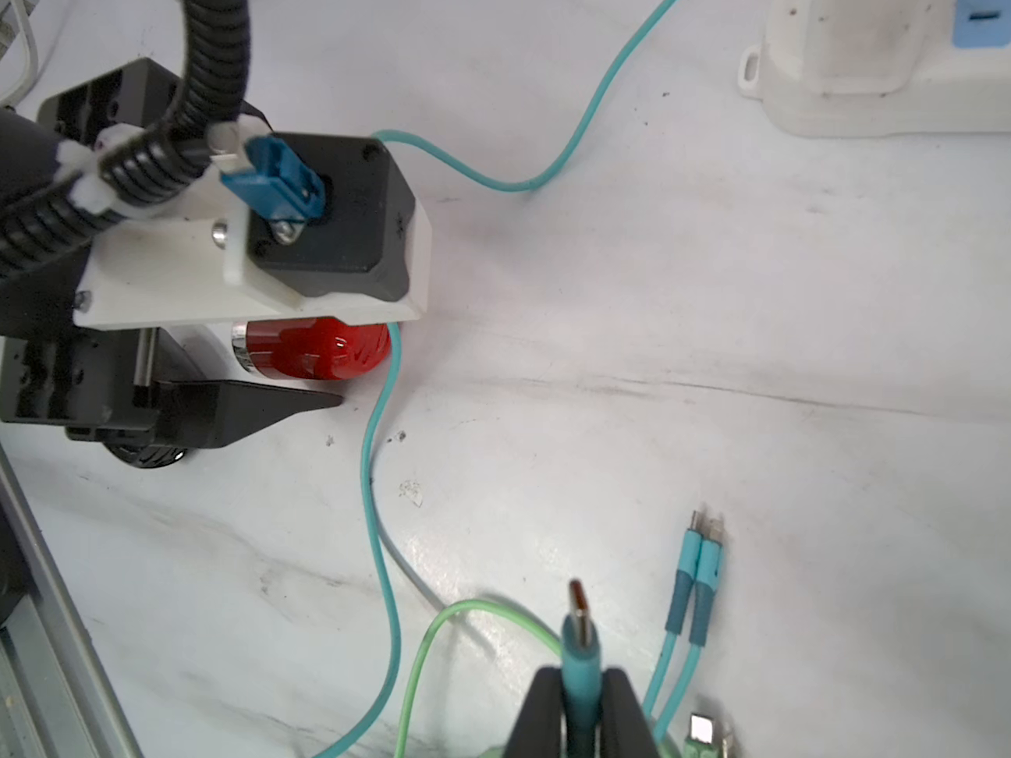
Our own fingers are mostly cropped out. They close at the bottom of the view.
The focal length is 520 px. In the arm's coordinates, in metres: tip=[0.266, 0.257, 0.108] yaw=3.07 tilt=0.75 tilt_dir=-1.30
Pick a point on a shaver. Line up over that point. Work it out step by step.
Shaver: pixel (313, 349)
Where the gripper would land: (663, 630)
Offset right in the image ~ -0.131 m
Offset up in the image ~ 0.097 m
Image right, in the arm's axes = (cos(yaw), sin(yaw)) = (cos(3.07), sin(3.07)) = (-0.997, 0.072)
Image up, in the arm's axes = (-sin(yaw), cos(yaw)) = (-0.072, -0.997)
Move = offset right * image right + offset up * image up = -0.131 * (-0.997, 0.072) + 0.097 * (-0.072, -0.997) = (0.124, -0.106) m
New position = tip + move = (0.266, 0.257) + (0.124, -0.106) = (0.390, 0.151) m
Distance to move = sqrt(0.124**2 + (-0.106)**2) = 0.163 m
Lined up before the move (within 0.02 m)? 0.163 >= 0.02, so no
